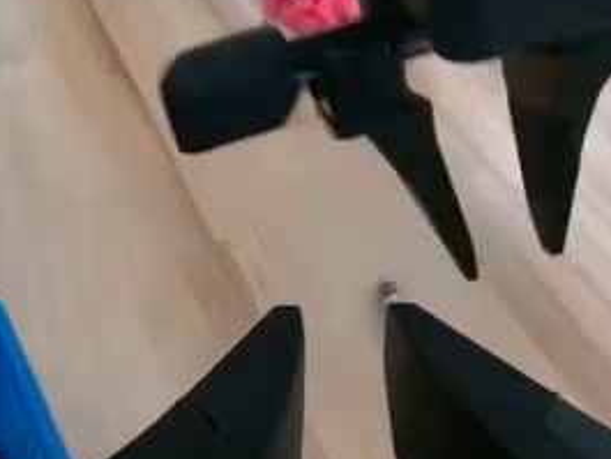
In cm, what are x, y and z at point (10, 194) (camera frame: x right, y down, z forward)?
(-13.8, -1.6, 34.4)

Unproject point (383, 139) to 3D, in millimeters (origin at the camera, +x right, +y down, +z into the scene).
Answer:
(24, -27, 227)

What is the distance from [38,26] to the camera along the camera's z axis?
17.25 inches

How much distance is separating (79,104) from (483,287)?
0.749 feet

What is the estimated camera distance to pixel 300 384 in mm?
84

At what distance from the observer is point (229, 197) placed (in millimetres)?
366

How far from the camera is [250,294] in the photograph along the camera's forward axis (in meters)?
0.328

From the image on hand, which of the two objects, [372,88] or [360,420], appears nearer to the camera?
[372,88]

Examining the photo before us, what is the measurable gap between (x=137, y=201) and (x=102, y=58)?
0.388 ft

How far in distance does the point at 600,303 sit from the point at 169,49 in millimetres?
275

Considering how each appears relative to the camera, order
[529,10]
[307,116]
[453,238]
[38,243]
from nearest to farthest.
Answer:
1. [529,10]
2. [453,238]
3. [38,243]
4. [307,116]

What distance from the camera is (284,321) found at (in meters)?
0.098

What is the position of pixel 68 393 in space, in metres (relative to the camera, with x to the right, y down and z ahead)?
(-0.089, 0.061, 0.281)

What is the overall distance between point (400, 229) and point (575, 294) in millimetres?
88

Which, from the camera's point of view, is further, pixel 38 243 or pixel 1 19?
pixel 1 19

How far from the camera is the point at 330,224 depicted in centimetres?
36.5

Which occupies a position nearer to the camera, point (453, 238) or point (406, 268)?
point (453, 238)

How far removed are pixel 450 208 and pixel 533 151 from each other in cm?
3.7

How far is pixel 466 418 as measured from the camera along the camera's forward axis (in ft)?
0.241

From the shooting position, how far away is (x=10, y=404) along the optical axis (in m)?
0.232

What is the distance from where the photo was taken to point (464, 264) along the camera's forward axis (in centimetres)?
25.7

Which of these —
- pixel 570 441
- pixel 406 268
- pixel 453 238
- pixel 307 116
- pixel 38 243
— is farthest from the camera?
pixel 307 116

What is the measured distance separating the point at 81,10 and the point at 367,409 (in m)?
0.307
